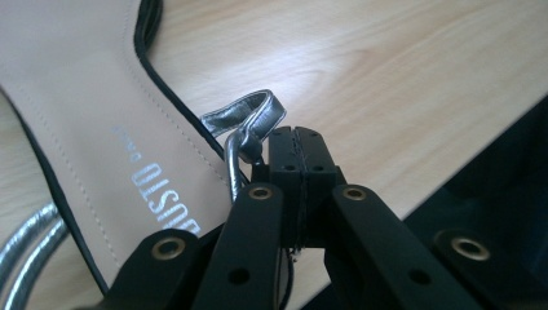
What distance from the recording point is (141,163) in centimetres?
12.7

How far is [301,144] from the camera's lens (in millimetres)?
103

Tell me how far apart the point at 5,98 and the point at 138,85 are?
0.057 meters

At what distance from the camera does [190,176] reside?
4.42 inches

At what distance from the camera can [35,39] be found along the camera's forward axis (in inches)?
5.04

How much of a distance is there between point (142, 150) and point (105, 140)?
1.6 centimetres

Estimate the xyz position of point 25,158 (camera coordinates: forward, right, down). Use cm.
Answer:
(12.0, -10.8, 0.1)

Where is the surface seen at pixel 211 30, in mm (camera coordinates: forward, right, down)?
(160, -36, -72)

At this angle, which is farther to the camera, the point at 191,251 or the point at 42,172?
the point at 42,172

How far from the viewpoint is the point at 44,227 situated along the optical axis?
0.114m

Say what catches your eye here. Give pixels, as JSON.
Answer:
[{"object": "silver strap", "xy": [248, 119]}]

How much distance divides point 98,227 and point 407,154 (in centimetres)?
17.1

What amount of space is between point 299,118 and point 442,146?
4.12 inches

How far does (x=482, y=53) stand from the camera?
0.224 m

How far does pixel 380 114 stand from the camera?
181 mm

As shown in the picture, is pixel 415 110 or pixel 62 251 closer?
pixel 62 251

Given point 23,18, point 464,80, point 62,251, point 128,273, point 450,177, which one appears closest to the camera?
point 128,273

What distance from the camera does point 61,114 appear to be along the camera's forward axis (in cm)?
10.9
